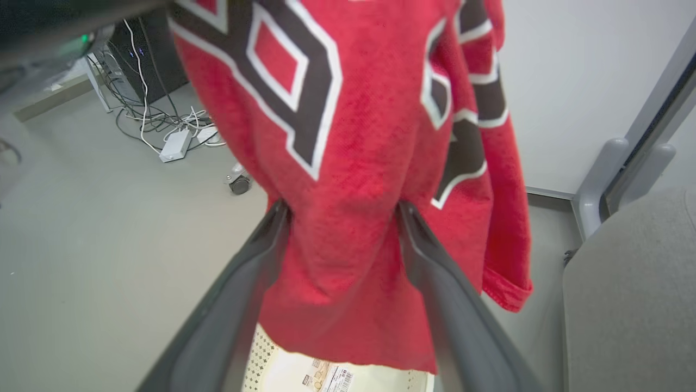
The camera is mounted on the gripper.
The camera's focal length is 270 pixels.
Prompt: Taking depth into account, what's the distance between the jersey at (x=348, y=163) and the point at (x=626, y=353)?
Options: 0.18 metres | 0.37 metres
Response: 0.37 metres

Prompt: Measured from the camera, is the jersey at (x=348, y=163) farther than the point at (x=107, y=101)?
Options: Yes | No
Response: No

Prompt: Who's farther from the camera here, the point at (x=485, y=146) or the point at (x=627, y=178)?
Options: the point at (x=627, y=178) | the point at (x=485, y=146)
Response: the point at (x=627, y=178)

